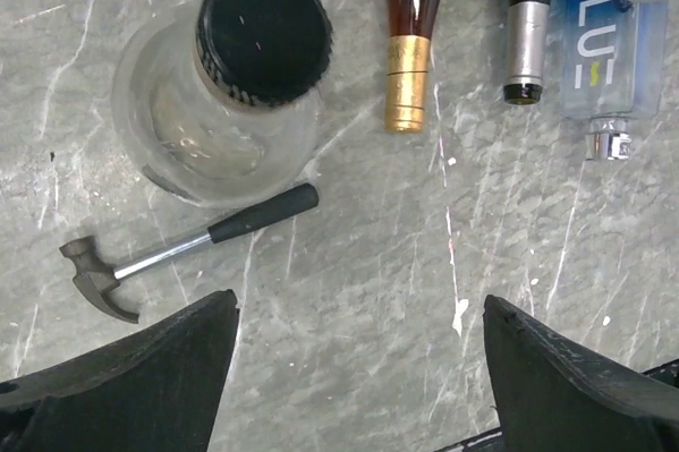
Operator: Which direction, left or right from the camera's perspective, does the brown bottle at (412,11) travel if someone pushes it directly toward the wine bottle at (526,3)?
Robot: right
Operator: Of the brown bottle at (412,11) and the wine bottle at (526,3), how many sit further left in the photo than the wine bottle at (526,3): one or none?
Robot: one
